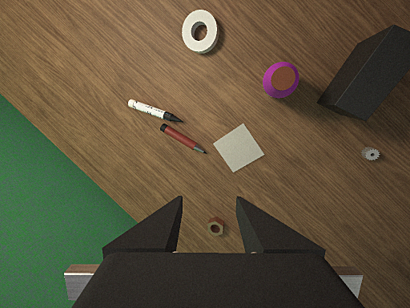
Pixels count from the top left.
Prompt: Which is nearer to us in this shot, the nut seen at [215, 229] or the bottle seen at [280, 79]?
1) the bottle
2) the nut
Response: 1

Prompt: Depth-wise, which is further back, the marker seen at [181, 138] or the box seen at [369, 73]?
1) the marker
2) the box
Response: 1

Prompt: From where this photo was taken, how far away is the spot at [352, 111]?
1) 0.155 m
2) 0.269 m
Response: 2

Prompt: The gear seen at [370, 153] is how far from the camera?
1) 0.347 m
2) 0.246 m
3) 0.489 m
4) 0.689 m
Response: 1

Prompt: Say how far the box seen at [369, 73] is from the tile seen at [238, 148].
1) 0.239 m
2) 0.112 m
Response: 1

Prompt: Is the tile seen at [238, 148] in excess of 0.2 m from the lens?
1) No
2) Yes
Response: 2

